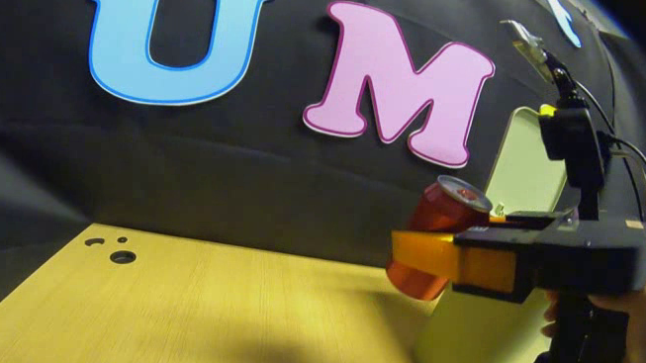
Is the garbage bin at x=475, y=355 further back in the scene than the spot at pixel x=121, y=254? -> nope
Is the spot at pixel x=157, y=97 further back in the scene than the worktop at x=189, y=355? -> yep
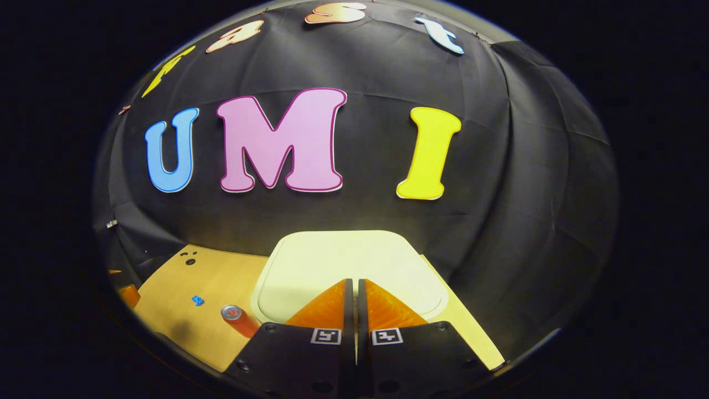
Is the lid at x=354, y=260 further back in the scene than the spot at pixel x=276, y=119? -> nope
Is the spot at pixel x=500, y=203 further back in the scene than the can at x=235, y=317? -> yep
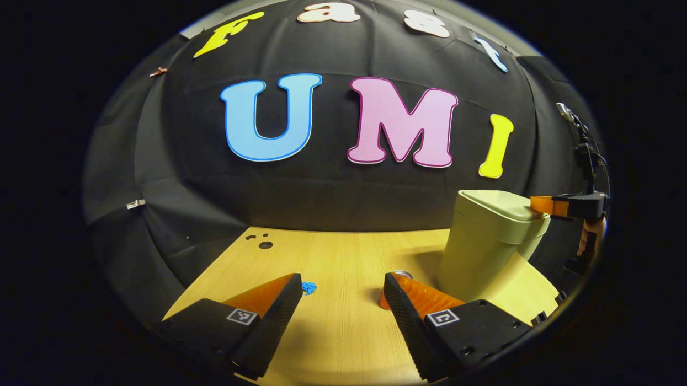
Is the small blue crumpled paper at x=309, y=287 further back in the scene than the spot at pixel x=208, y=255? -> nope
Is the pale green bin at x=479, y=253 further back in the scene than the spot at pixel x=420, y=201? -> nope
